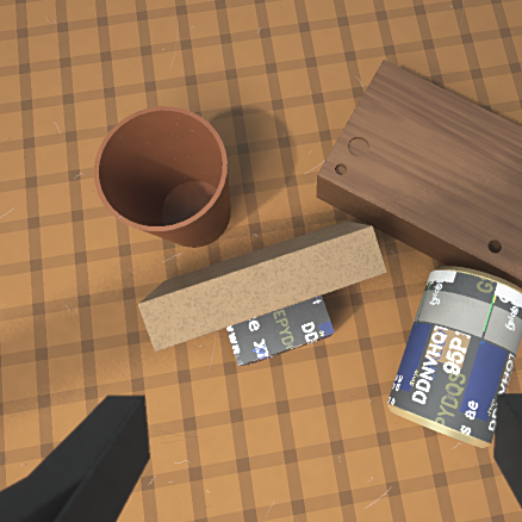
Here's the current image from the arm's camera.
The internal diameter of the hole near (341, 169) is 9 mm.
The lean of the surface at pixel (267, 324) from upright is 90 deg.
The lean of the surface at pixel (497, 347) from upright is 67 deg.
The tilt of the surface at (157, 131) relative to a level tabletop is 83 deg.
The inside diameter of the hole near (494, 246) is 10 mm.
